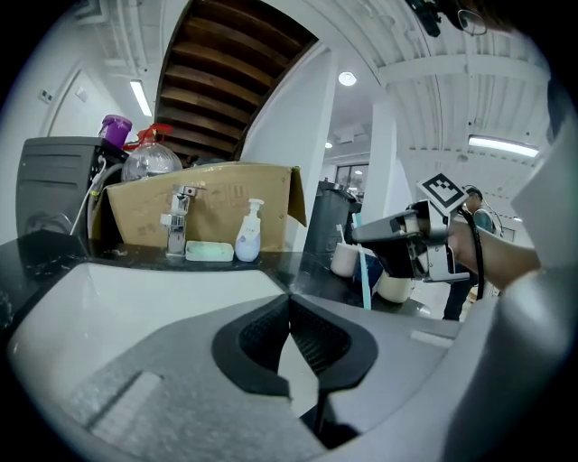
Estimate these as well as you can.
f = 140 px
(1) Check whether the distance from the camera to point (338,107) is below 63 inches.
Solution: no
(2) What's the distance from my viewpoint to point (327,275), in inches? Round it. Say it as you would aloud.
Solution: fifteen inches
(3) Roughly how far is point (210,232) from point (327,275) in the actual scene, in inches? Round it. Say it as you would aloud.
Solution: fourteen inches
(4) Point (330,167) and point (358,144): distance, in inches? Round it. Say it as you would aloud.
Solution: forty-one inches
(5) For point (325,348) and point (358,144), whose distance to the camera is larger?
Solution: point (358,144)
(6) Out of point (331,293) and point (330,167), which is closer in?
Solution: point (331,293)
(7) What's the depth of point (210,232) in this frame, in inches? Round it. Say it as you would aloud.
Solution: fourteen inches
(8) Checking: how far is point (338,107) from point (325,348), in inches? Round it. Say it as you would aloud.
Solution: one hundred sixty-three inches
